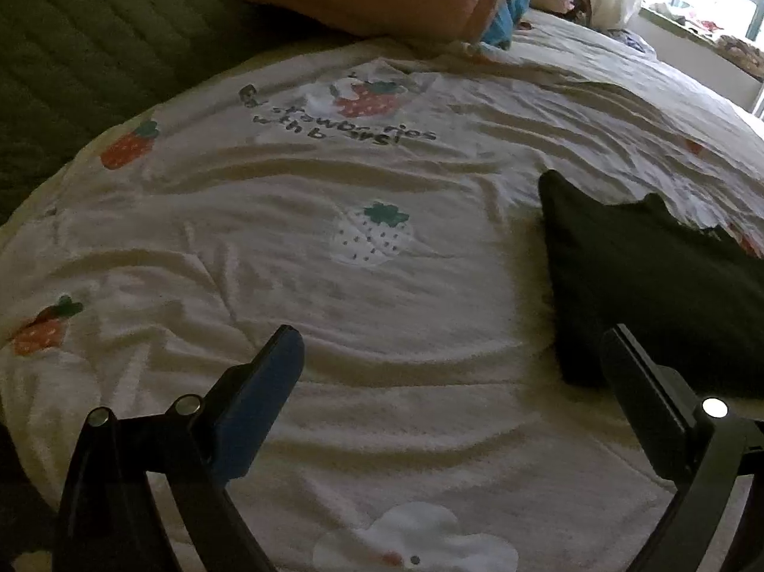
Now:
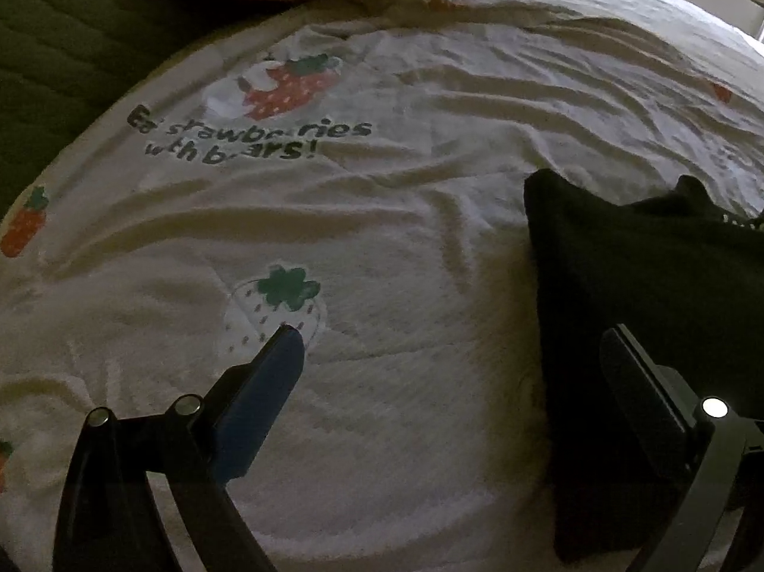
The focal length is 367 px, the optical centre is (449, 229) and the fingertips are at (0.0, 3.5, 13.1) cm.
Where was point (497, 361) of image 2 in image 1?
[519, 272]
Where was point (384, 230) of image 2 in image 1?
[448, 192]
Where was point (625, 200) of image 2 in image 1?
[604, 202]
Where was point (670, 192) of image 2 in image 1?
[638, 202]
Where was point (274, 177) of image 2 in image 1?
[369, 152]
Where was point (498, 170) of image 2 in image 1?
[520, 174]
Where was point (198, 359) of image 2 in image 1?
[315, 247]
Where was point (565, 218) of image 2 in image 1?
[563, 199]
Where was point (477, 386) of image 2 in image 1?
[506, 282]
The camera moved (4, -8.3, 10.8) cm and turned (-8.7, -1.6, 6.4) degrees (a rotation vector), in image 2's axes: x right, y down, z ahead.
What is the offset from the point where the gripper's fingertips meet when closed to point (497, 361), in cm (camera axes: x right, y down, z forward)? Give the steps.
Same point in image 1: (519, 272)
Lens distortion: small
Corrected for the turn = (519, 272) rotated by (8.7, 1.6, -6.4) degrees = (531, 208)
Disparity in y = 208 - 361 = -153 px
Pixels from centre = 208 - 229 = -21 px
Depth = (focal length · move down - pixels from centre · move ahead) / disparity = (367 · (-8.3) - (-21) · 10.8) / (-153) = (-3046.1 - (-226.8)) / (-153) = -2819.3 / (-153) = 18.4 cm
Right of the camera ≈ 2.6 cm
Down from the camera ≈ 7.0 cm
From the fingertips = (right, down, depth) - fingertips = (2.6, 7.0, 18.4) - (0.0, 3.5, 13.1) = (2.6, 3.5, 5.3) cm
Between the fingers? no
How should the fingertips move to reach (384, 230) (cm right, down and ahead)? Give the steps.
Same point in image 1: (448, 192)
Lens distortion: small
Corrected for the turn = (448, 192) rotated by (8.7, 1.6, -6.4) degrees = (451, 134)
Disparity in y = 134 - 230 = -96 px
Pixels from centre = 134 - 229 = -95 px
Depth = (focal length · move down - pixels from centre · move ahead) / disparity = (367 · (-8.3) - (-95) · 10.8) / (-96) = (-3046.1 - (-1026)) / (-96) = -2020.1 / (-96) = 21.0 cm
Right of the camera = (x - centre x) · depth / focal length = (384 - 449) · 21.0 / 367 = -3.7 cm
Down from the camera = (y - centre y) · depth / focal length = (230 - 229) · 21.0 / 367 = 0.1 cm
From the fingertips = (right, down, depth) - fingertips = (-3.7, 0.1, 21.0) - (0.0, 3.5, 13.1) = (-3.7, -3.4, 7.9) cm
Between the fingers? no
